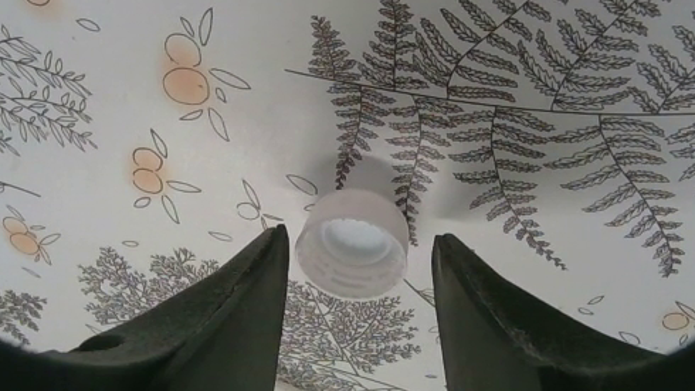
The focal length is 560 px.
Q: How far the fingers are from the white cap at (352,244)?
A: ~0.006m
